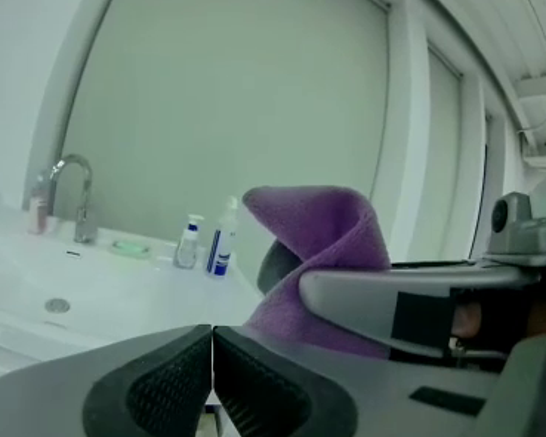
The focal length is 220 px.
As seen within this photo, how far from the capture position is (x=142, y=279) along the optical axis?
50.3 centimetres

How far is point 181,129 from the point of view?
2.623ft

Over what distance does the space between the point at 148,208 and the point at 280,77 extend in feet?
2.730

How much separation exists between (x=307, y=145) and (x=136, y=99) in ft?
2.559

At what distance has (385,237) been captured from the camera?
3.880 feet

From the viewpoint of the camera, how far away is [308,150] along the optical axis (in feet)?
3.511

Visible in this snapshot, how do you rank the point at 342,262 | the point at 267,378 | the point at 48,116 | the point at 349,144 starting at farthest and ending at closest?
the point at 349,144, the point at 48,116, the point at 342,262, the point at 267,378

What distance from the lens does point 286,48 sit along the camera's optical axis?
37.24 inches

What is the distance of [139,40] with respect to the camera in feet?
2.163

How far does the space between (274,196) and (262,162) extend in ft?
2.860

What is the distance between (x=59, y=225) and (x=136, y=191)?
0.326 meters

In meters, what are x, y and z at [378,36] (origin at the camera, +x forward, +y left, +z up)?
(1.200, -0.738, 1.130)

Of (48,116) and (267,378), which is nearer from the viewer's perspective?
(267,378)

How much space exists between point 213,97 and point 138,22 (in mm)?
480

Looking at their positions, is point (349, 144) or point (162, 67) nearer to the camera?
point (162, 67)

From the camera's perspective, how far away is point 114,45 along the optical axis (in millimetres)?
616

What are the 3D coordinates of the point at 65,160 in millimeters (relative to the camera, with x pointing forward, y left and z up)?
(380, 489, 145)

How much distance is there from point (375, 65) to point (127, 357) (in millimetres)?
1641

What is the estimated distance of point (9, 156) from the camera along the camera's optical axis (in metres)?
0.389

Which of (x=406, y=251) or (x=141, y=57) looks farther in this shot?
(x=406, y=251)

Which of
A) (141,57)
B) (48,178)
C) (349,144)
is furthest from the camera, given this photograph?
(349,144)

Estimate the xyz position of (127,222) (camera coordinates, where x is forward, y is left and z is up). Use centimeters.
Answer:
(76.0, 56.9, -1.9)

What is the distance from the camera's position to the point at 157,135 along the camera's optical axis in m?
0.762
